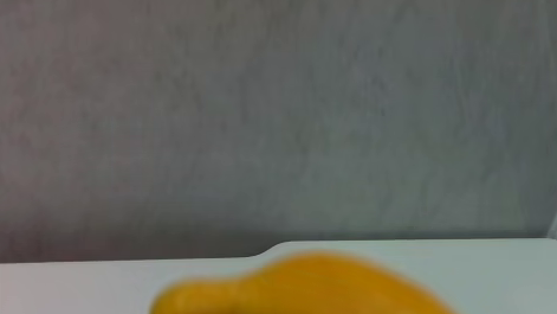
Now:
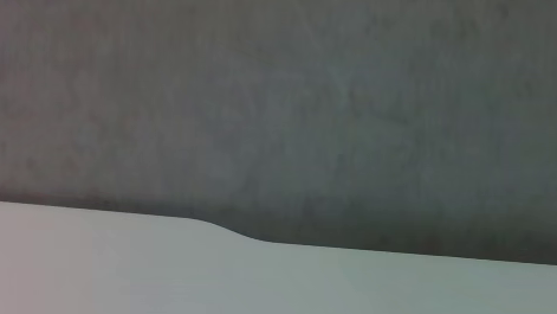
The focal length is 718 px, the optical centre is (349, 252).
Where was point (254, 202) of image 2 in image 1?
out of view
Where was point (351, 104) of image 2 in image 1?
out of view
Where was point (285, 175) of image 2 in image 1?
out of view
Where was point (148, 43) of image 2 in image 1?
out of view
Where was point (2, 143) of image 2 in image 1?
out of view
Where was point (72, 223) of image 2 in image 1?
out of view
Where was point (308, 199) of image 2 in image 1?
out of view
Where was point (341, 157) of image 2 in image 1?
out of view
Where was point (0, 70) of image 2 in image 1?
out of view
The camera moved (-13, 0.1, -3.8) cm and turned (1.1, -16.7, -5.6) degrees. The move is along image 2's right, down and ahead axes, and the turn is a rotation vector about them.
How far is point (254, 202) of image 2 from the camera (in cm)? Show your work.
Match in image 1: out of view, so can't triangulate
Depth ~ 48.8 cm
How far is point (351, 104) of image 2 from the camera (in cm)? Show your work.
Match in image 1: out of view, so can't triangulate
Depth ~ 46.4 cm
